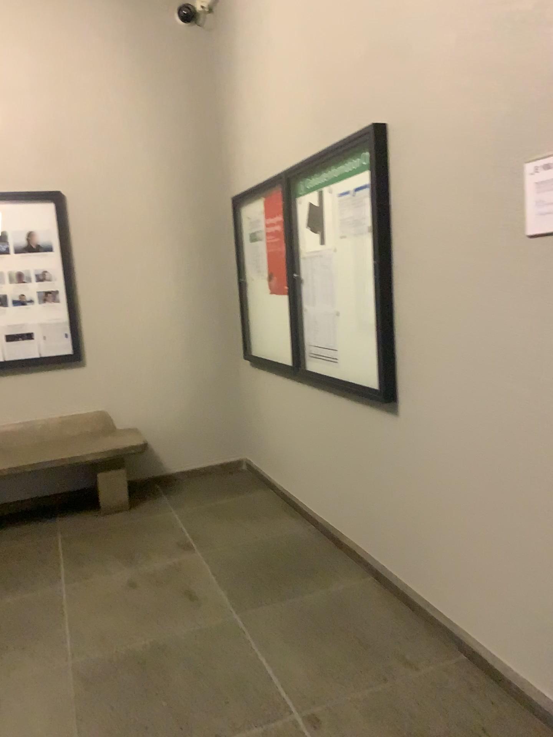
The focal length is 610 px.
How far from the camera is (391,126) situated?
2.40 metres

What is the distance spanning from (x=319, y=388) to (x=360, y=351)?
1.77 feet

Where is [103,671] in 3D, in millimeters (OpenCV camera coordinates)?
(-652, 1180, 2330)

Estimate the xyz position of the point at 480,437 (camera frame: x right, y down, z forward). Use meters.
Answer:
(0.70, 0.26, 2.10)

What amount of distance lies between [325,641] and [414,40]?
229cm

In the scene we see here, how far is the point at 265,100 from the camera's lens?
3.63 meters

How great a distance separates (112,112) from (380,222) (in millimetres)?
2524

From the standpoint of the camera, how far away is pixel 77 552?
11.2ft

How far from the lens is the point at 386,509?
2.79 meters

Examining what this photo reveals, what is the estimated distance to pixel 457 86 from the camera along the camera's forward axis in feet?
6.59

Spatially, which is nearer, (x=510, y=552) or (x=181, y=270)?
(x=510, y=552)

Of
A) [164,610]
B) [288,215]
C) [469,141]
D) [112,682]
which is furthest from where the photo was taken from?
[288,215]

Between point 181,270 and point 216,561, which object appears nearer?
point 216,561

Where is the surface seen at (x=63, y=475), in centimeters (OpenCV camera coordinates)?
(-135, 73, 390)

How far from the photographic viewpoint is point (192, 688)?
2.20 metres

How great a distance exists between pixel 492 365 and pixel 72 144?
3.25 metres

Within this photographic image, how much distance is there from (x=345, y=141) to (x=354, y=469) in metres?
1.56

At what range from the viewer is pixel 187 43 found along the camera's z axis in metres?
4.24

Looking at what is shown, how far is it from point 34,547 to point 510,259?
3.01 m

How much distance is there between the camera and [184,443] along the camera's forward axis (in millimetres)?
4539

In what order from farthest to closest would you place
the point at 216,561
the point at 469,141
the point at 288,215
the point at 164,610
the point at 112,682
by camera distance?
the point at 288,215, the point at 216,561, the point at 164,610, the point at 112,682, the point at 469,141

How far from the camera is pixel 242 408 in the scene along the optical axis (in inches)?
184

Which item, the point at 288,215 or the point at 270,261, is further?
the point at 270,261
